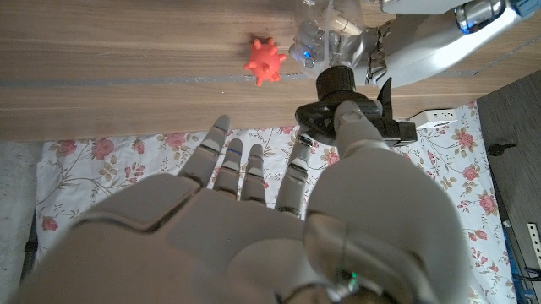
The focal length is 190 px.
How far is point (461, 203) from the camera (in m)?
0.74
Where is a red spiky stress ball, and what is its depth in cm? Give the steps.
Location: (264, 59)
Endpoints: (249, 57), (280, 65)
Size in the image = √((280 − 249)² + (65 − 57)²) = 32 px
Actual size ≈ 5.1 cm
Distance = focal length × actual size / size in the image = 190 × 5.1 / 32 = 30.3 cm
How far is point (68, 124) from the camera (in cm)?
46.3
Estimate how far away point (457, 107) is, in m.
0.74
